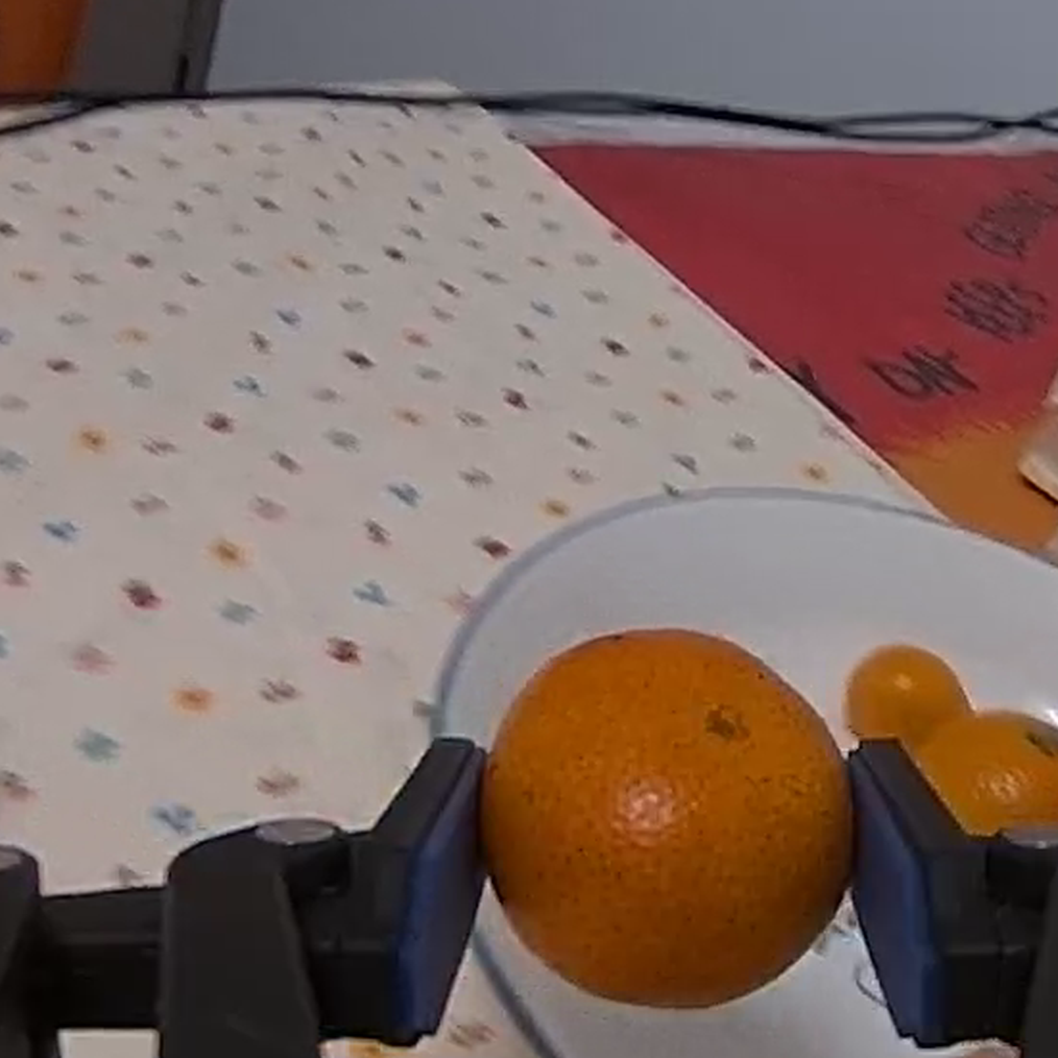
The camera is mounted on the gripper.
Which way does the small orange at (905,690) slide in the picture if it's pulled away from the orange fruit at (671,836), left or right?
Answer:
right
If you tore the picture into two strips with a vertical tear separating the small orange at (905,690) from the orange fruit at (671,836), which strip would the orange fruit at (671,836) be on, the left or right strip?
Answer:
left
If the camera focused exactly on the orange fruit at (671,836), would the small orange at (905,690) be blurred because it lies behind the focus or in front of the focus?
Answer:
behind the focus
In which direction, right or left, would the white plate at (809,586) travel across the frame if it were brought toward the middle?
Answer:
left
